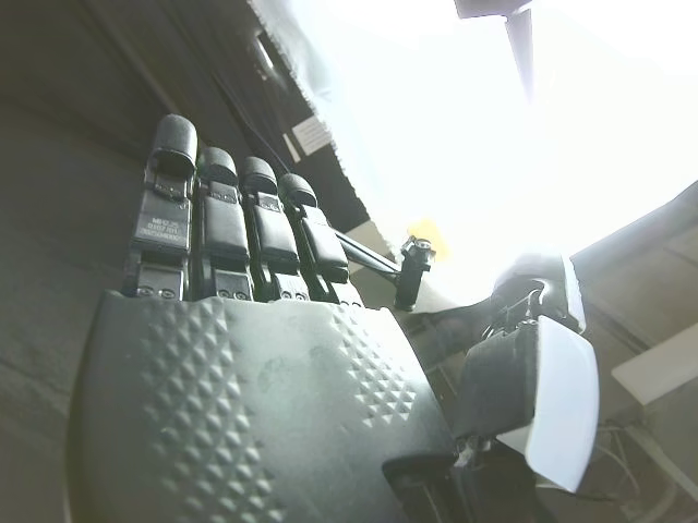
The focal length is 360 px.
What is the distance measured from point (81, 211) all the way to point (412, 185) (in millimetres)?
487

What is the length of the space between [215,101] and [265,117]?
0.154m

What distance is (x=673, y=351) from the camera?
1.648 metres

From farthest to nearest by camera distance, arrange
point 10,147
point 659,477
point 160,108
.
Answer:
point 659,477
point 160,108
point 10,147

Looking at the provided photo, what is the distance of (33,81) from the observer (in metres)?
0.447

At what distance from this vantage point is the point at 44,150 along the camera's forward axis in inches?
17.85

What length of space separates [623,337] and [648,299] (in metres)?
0.268

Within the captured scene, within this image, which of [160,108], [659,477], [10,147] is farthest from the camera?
[659,477]

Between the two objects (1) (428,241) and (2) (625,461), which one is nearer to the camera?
(1) (428,241)

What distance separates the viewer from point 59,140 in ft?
1.552

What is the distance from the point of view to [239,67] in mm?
814

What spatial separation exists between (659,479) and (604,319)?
0.774m

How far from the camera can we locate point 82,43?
50.7 centimetres

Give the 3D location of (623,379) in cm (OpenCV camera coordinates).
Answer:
(118.9, 41.9, 161.1)

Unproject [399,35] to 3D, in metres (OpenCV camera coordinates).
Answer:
(0.054, -0.344, 0.489)

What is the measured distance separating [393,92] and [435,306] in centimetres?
41.7

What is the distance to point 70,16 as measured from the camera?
0.490 m

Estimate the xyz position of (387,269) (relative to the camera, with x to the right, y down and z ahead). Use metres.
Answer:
(0.042, -0.027, 0.559)

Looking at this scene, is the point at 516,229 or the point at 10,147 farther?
the point at 516,229

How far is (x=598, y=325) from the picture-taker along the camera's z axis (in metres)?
1.900

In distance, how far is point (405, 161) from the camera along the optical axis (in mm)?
584

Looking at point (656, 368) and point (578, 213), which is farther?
point (656, 368)

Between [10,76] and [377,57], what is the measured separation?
1.527ft
